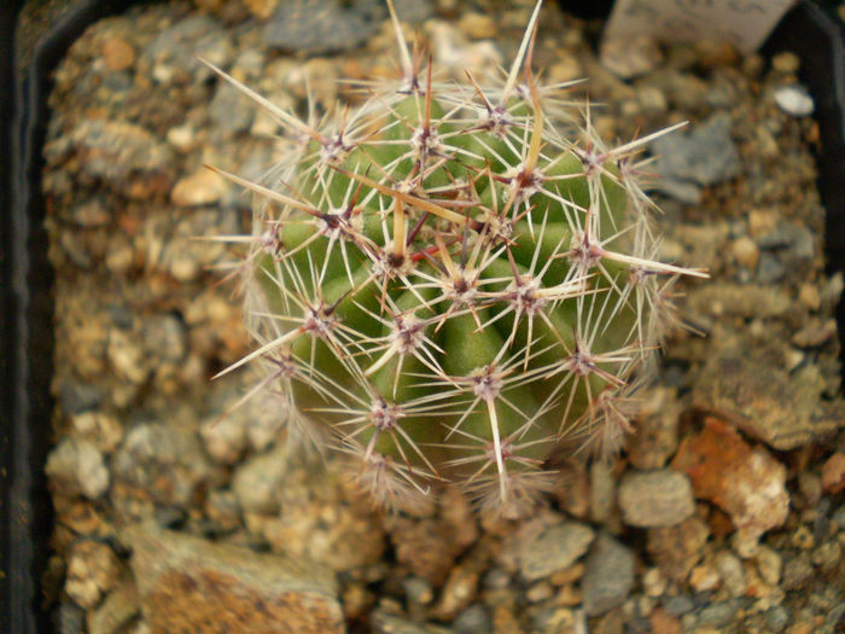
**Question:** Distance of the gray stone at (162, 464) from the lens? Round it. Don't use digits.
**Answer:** ten centimetres

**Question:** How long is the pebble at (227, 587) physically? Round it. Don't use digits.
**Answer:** two centimetres

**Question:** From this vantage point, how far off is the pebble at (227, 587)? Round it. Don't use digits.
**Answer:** nine centimetres

